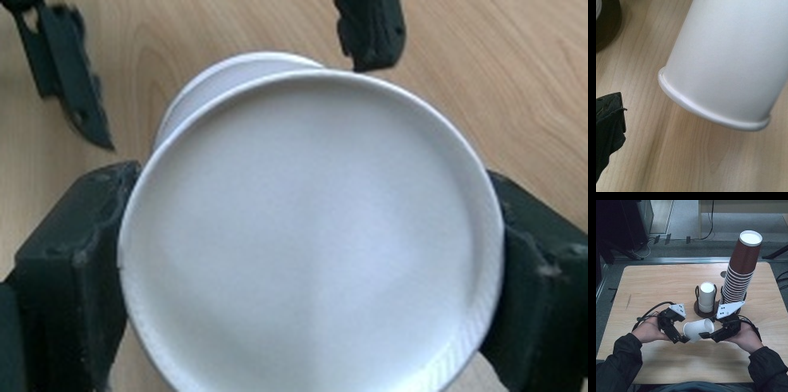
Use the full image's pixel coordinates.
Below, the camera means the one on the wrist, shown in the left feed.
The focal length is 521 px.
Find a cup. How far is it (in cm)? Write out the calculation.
Location: (311, 281)
Opposite edges: (130, 196), (491, 316)
Size in the image = √((491 − 130)² + (316 − 196)²) = 380 px
Physical size ≈ 5.7 cm
Depth = focal length × physical size / size in the image = 521 × 5.7 / 380 = 7.8 cm
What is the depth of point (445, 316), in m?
0.08
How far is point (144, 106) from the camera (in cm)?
30.7
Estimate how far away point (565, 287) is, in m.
0.07
